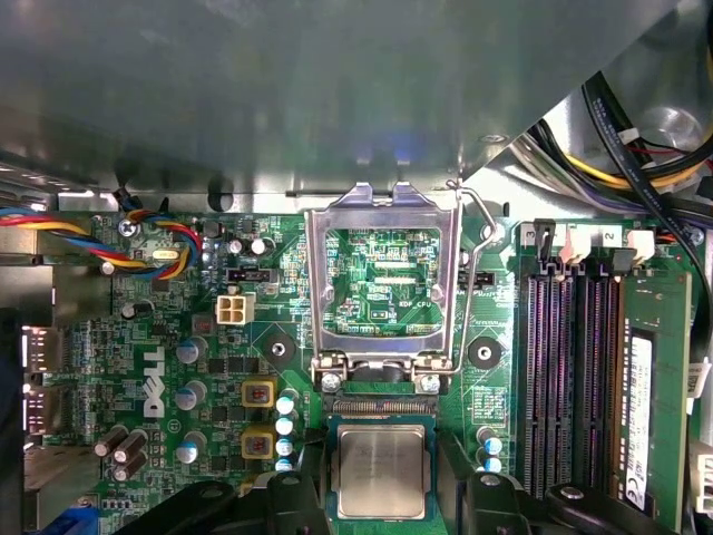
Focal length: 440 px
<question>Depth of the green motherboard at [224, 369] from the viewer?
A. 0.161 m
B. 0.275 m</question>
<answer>A.</answer>
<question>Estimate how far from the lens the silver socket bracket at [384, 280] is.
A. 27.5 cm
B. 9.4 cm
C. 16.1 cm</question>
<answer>C.</answer>
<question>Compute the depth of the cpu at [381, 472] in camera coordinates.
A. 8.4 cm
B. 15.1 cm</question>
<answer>B.</answer>
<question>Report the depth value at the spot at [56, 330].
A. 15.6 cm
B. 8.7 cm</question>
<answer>A.</answer>
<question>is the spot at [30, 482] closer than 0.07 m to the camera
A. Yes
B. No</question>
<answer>B.</answer>
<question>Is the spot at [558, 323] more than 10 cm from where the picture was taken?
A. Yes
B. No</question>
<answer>A.</answer>
